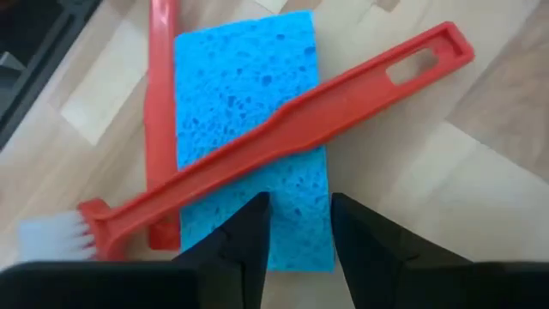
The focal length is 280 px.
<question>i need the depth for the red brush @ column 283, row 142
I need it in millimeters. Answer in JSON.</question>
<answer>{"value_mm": 104}</answer>
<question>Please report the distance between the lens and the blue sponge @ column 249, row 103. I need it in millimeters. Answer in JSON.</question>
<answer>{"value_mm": 113}</answer>
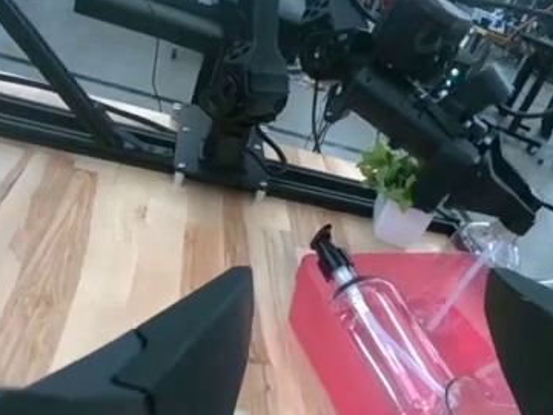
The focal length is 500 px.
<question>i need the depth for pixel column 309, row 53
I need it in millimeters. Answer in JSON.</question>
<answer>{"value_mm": 479}</answer>
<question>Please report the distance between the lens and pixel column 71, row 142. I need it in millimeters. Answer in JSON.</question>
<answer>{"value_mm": 642}</answer>
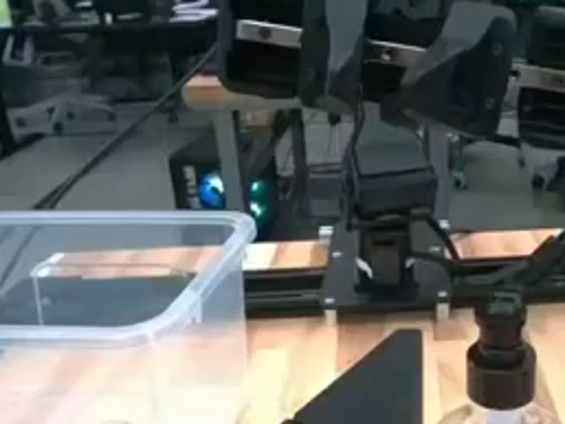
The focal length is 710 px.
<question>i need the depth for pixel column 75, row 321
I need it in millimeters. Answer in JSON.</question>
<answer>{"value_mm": 613}</answer>
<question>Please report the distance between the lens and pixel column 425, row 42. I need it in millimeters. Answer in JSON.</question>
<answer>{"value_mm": 308}</answer>
